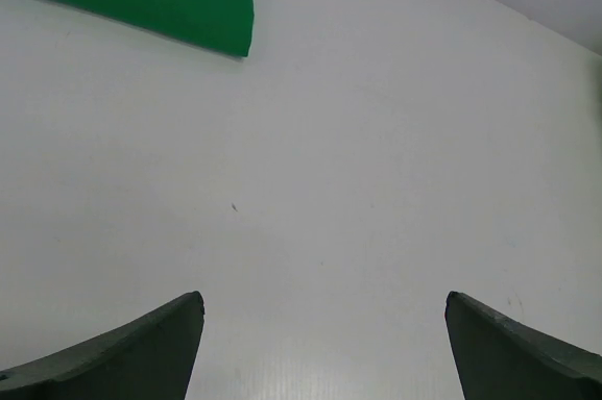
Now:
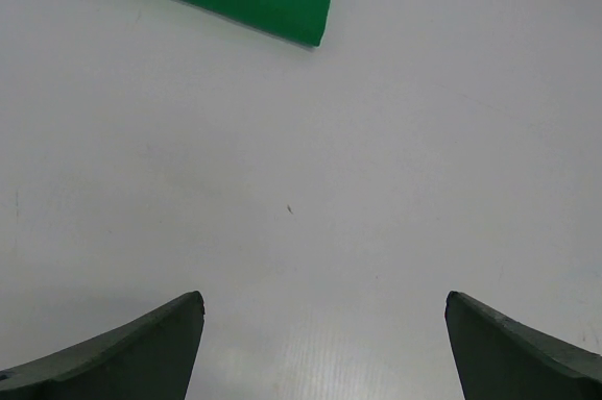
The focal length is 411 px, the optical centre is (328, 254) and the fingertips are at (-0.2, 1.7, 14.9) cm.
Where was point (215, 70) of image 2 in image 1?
[148, 83]
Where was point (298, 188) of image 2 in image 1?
[241, 187]
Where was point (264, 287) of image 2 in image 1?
[217, 284]
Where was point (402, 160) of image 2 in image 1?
[334, 157]
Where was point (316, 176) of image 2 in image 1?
[257, 176]
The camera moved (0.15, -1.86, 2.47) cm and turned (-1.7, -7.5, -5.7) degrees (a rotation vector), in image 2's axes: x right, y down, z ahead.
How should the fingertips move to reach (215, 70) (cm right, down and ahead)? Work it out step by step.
Same point in image 1: (148, 83)
Lens distortion: small, but there's too little parallax to triangulate reliably
Estimated depth: about 32.8 cm
Right of the camera: about -9.1 cm
Down from the camera: about -14.9 cm
Offset = (right, down, depth) - fingertips = (-9.1, -14.9, 32.8) - (-0.2, 1.7, 14.9) = (-8.9, -16.6, 17.9) cm
Between the fingers? no
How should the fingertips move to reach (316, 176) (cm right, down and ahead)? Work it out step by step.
Same point in image 1: (257, 176)
Lens distortion: small
Without the rotation = (257, 176) rotated by (1.7, 7.5, 5.7) degrees = (320, 160)
Parallax in y = 160 - 176 = -16 px
Pixels from centre = 160 - 254 = -94 px
Depth = (focal length * move down - pixels from centre * move ahead) / parallax = (411 * (-1.86) - (-94) * 2.47) / (-16) = (-764.46 - (-232.18)) / (-16) = -532.28 / (-16) = 33.3 cm
Right of the camera = (x - centre x) * depth / focal length = (316 - 328) * 33.3 / 411 = -1.0 cm
Down from the camera = (y - centre y) * depth / focal length = (176 - 254) * 33.3 / 411 = -6.3 cm
Offset = (right, down, depth) - fingertips = (-1.0, -6.3, 33.3) - (-0.2, 1.7, 14.9) = (-0.8, -8.0, 18.4) cm
Between the fingers? no
